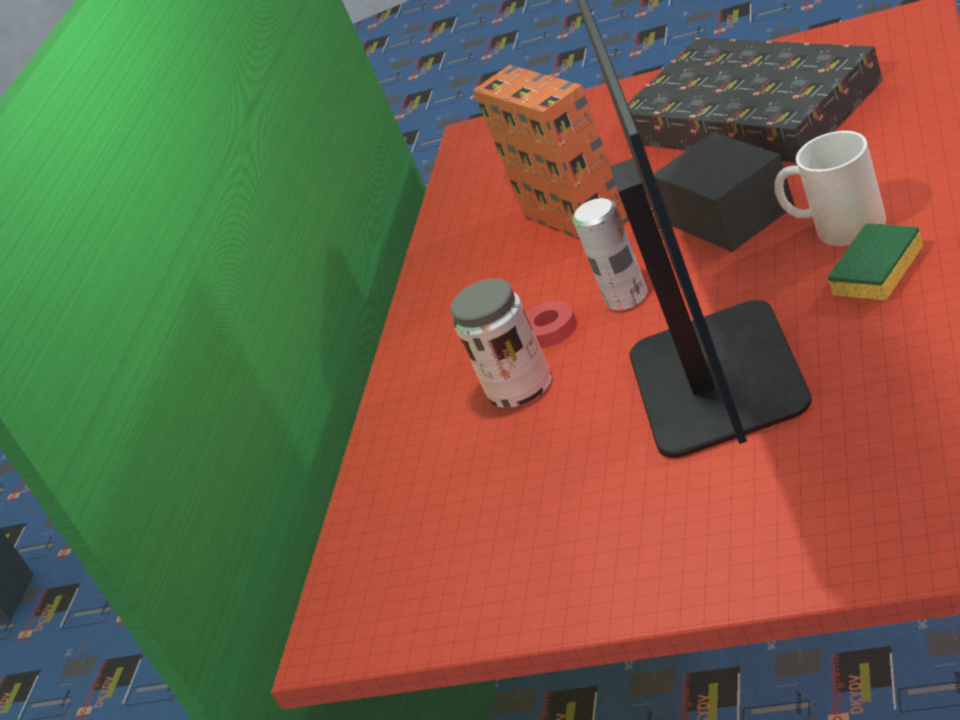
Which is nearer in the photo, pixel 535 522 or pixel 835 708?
pixel 535 522

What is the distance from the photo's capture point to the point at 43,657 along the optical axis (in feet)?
9.487

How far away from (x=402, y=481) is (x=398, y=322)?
331mm

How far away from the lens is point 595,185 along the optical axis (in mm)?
2020

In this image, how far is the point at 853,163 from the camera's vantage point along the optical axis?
5.883 feet

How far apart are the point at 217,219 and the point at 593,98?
73.3 cm

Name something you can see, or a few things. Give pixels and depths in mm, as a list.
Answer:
- box (754, 93): 2103 mm
- jar (500, 343): 1779 mm

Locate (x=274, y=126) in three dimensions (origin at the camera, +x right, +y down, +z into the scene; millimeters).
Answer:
(-268, -305, 2073)

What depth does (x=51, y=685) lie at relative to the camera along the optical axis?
2.819 meters

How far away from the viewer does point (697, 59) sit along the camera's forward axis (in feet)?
7.343

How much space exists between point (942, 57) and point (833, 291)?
509 mm

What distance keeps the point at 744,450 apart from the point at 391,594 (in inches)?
15.59

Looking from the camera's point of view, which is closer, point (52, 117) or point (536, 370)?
point (52, 117)

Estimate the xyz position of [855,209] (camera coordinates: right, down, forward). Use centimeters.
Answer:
(43.1, -17.3, 182.4)

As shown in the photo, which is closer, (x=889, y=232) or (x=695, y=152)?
(x=889, y=232)

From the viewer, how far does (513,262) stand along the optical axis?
2093 millimetres

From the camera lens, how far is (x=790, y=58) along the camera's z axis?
2.143 m

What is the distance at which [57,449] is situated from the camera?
4.854 feet
